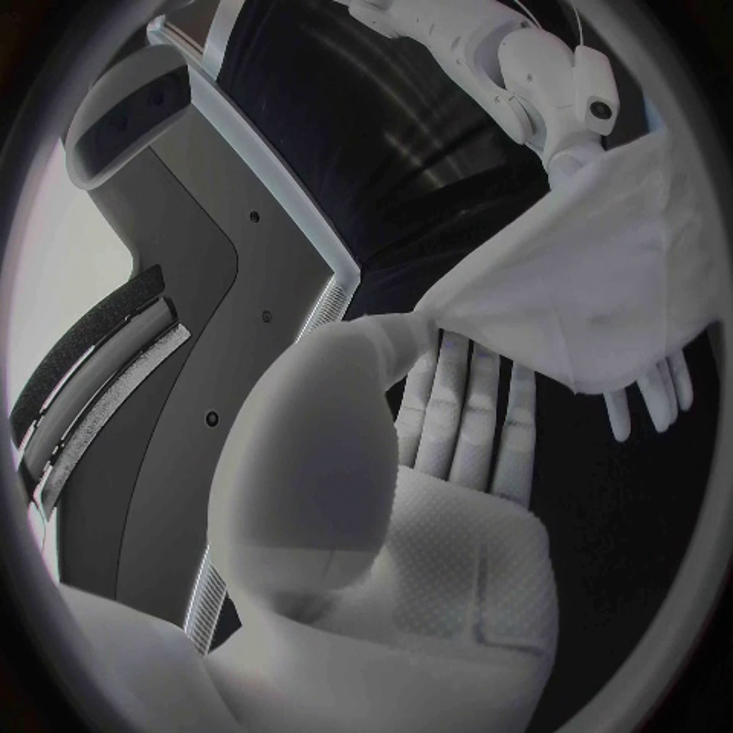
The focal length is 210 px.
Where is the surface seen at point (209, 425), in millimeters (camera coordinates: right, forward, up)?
(-886, 944, -260)

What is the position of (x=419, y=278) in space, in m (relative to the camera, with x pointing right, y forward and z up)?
(0.282, 1.119, 0.400)

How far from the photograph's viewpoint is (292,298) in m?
1.267

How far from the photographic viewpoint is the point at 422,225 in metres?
1.170

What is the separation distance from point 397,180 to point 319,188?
0.578m

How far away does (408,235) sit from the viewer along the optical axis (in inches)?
49.81

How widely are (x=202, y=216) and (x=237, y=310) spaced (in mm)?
495

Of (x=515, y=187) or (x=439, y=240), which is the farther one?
(x=439, y=240)

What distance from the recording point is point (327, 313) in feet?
4.681

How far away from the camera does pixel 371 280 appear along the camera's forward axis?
59.19 inches

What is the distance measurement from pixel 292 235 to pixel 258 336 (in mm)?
583

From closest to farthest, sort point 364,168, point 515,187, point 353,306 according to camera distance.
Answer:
point 515,187
point 364,168
point 353,306

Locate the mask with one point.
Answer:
[597, 292]

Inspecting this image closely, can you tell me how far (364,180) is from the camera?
1.117 meters

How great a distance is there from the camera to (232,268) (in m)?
0.976

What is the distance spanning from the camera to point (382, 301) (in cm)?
126.4

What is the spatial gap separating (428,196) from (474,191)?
0.876 ft

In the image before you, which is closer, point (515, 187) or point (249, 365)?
point (515, 187)
